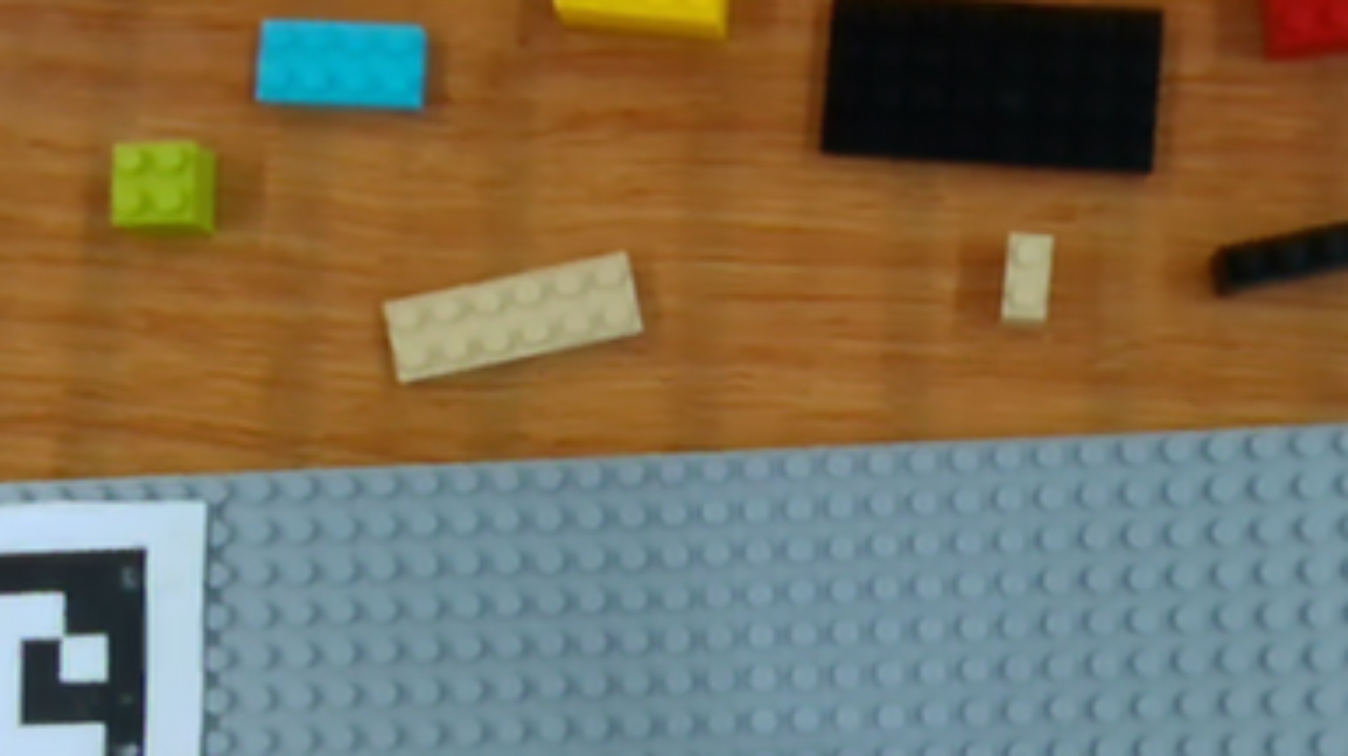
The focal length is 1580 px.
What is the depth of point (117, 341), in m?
0.32
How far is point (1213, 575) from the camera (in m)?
0.30
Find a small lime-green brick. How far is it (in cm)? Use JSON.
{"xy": [162, 169], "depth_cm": 30.7}
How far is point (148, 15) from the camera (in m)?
0.32
